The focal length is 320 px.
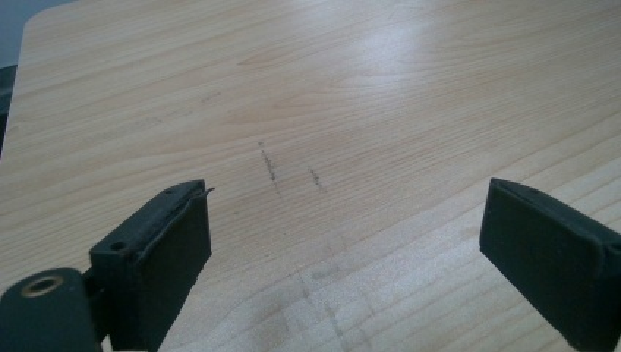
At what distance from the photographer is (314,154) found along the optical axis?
0.18 m

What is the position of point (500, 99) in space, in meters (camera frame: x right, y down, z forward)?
(0.117, -0.048, 0.195)

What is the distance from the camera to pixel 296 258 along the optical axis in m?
0.15

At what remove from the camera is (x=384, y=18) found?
0.834 ft

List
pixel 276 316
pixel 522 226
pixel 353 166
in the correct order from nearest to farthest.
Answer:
1. pixel 522 226
2. pixel 276 316
3. pixel 353 166

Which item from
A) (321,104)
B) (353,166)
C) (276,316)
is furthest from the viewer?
(321,104)

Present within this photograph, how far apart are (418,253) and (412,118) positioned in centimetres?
8.5

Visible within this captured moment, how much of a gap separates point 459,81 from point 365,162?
0.09 m

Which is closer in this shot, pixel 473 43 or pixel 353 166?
pixel 353 166

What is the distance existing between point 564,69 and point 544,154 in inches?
3.12

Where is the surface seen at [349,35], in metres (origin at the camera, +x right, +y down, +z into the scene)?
(0.029, -0.108, 0.244)

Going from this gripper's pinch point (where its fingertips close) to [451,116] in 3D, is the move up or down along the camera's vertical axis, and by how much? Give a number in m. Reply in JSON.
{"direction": "up", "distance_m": 0.043}

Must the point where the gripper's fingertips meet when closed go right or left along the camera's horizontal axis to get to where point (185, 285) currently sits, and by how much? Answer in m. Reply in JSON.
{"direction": "left", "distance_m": 0.041}

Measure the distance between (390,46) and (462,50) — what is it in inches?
1.97

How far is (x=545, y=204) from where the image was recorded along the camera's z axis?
0.08m

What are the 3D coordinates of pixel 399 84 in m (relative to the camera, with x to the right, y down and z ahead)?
(0.058, -0.060, 0.209)

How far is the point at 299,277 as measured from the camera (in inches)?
5.57

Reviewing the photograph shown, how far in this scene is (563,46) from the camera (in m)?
0.22

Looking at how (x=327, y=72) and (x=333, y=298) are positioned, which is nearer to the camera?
(x=333, y=298)

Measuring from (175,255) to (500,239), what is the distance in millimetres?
87

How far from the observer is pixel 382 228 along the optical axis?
15.2 cm

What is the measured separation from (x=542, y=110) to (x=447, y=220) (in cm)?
10.0

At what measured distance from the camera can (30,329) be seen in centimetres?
4.9

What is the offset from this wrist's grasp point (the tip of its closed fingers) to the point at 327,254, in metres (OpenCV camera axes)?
(-0.002, 0.029, 0.033)

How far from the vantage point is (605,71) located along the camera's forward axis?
0.20m

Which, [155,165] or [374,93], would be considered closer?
[155,165]

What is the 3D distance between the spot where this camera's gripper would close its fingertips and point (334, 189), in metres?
0.05
